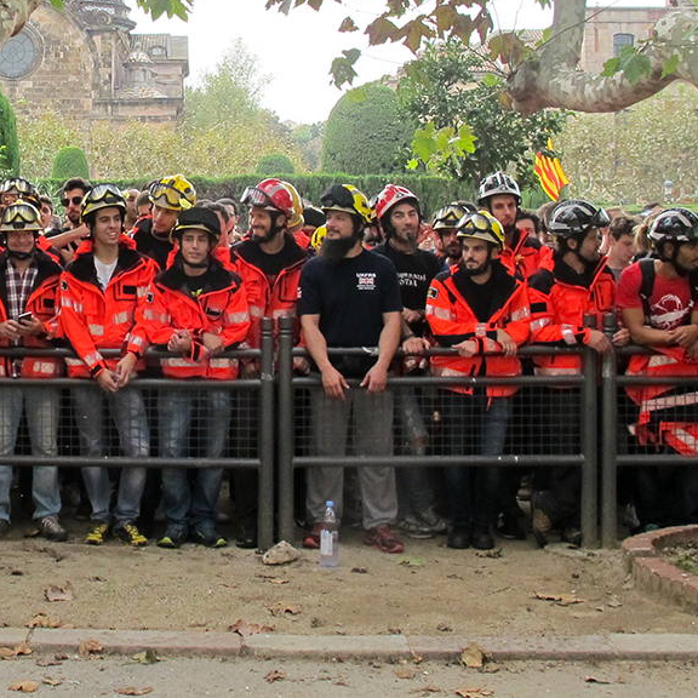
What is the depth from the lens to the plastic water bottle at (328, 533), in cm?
685.5
